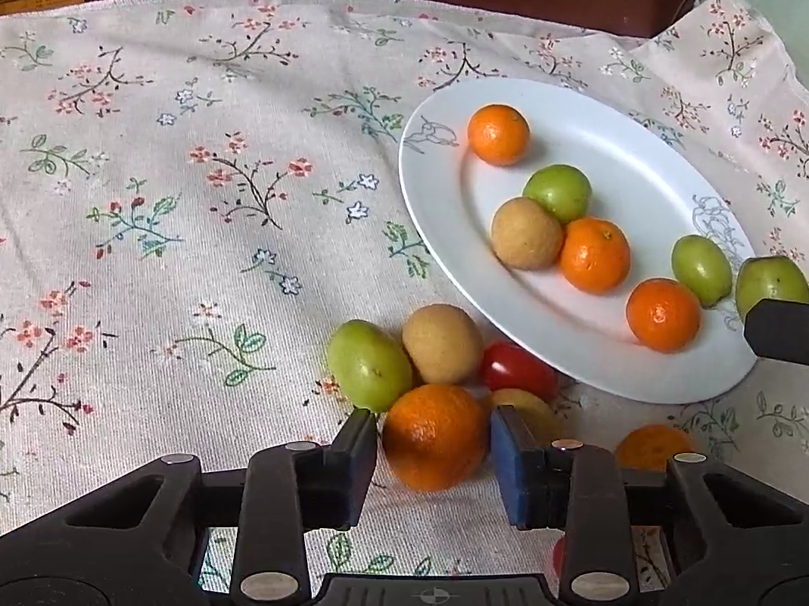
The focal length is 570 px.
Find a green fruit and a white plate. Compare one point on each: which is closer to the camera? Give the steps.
Green fruit: at (369, 365), depth ≈ 17.0 cm
White plate: at (647, 188), depth ≈ 30.6 cm
Compare the depths: 17.0 < 30.6
Closer: green fruit
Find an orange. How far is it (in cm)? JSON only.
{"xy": [437, 430], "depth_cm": 14.8}
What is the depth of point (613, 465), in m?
0.096
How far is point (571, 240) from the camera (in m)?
0.226
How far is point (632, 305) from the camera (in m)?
0.221
